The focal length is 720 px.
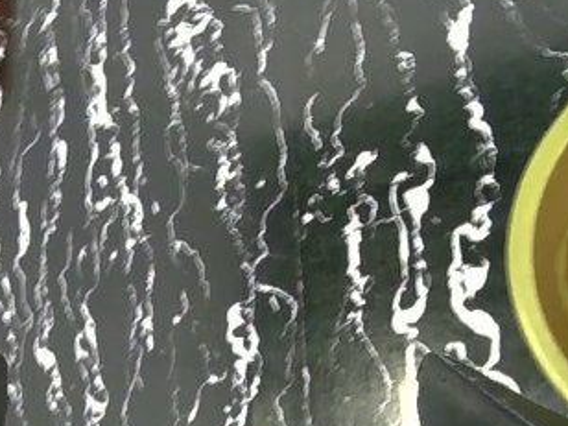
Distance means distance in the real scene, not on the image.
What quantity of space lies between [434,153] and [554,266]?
20.4 cm

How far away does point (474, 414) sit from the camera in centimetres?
11.9

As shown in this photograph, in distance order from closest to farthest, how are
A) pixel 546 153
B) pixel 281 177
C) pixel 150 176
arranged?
pixel 546 153
pixel 281 177
pixel 150 176

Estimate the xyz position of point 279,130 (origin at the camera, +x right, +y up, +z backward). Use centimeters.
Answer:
(-0.4, 6.0, -53.7)

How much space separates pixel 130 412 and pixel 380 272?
0.797 feet

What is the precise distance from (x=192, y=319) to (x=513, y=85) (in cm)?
27.8

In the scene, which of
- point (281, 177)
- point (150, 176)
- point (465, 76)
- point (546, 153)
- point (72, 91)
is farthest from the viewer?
point (72, 91)

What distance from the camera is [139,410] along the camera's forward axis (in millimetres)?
565

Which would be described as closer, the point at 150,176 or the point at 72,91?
the point at 150,176

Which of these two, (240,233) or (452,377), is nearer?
(452,377)

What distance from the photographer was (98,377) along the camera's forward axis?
0.594 meters

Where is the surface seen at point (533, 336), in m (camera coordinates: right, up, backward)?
(0.087, -0.044, -0.258)

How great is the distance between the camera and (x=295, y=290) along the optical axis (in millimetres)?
507

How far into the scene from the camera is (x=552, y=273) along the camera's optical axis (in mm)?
273

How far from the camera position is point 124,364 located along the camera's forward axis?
581mm

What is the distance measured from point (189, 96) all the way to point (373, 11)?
0.532ft

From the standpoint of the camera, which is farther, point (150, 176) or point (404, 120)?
point (150, 176)

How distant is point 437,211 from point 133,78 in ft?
0.980

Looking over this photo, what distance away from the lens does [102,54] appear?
650 mm

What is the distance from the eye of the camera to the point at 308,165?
1.700 ft

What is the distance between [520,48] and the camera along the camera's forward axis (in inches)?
17.89

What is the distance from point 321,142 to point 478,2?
0.132 m

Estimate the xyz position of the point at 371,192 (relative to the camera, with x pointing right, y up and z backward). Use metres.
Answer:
(0.057, 0.013, -0.490)
